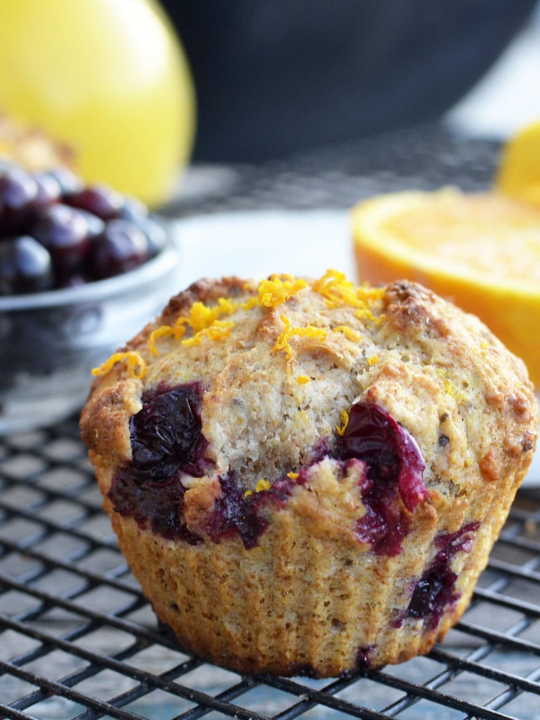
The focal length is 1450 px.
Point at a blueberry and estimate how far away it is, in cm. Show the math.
Pixel: (384, 476)
Edges: (373, 406), (394, 555)
Size in pixels = √((394 - 373)² + (555 - 406)²) = 150 px
Actual size ≈ 2.3 cm
Distance = focal length · actual size / size in pixels = 1450 · 2.3 / 150 = 22.2 cm
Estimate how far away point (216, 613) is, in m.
0.235
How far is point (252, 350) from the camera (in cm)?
23.1
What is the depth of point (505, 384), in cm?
23.4
